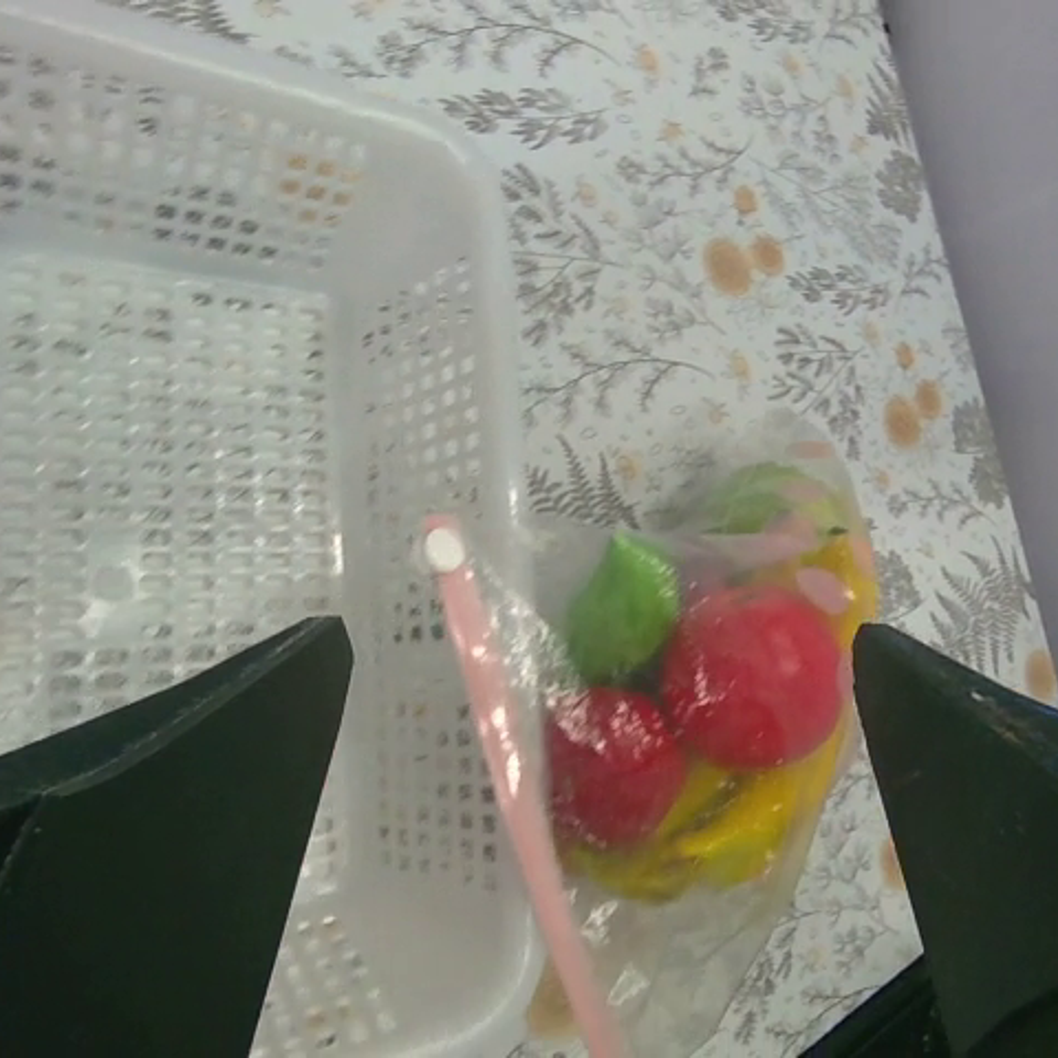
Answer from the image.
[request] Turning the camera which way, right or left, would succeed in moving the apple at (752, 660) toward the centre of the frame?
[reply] right
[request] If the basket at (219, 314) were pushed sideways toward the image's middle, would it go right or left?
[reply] right
